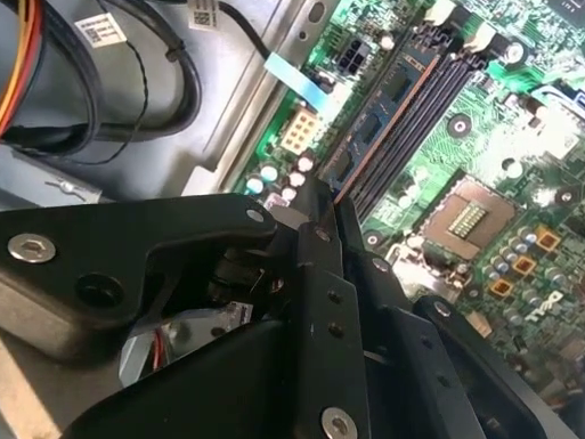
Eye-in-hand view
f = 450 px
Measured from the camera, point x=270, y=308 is 4.3 inches away.
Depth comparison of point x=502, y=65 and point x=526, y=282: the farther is point x=526, y=282.
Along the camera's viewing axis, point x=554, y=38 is 7.7 inches out.
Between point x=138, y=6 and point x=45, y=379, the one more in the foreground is point x=45, y=379.
